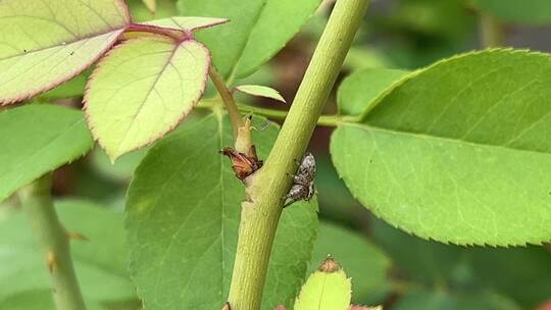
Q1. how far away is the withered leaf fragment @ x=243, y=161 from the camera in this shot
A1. 7.2 in

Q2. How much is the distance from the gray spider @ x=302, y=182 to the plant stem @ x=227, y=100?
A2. 0.7 in

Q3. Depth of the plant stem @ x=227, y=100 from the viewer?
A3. 7.4 in

